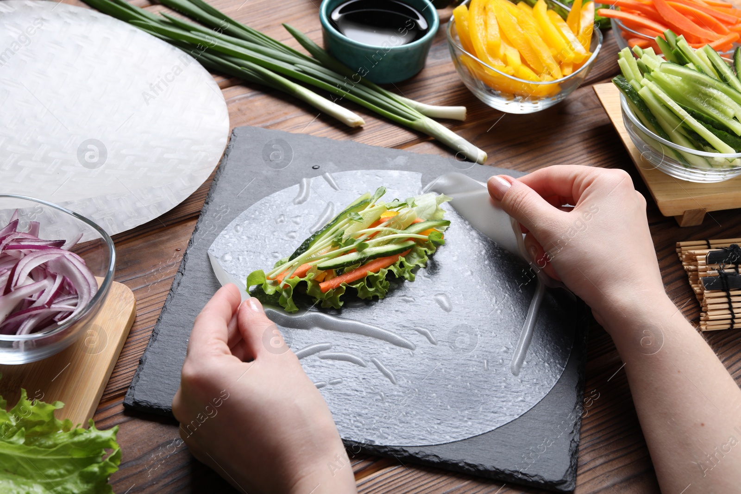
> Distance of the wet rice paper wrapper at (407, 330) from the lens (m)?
0.441 meters
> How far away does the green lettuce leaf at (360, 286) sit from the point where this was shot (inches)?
17.5 inches
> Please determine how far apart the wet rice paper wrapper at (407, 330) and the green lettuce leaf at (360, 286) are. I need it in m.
0.036 meters
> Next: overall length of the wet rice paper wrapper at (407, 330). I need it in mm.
197 millimeters
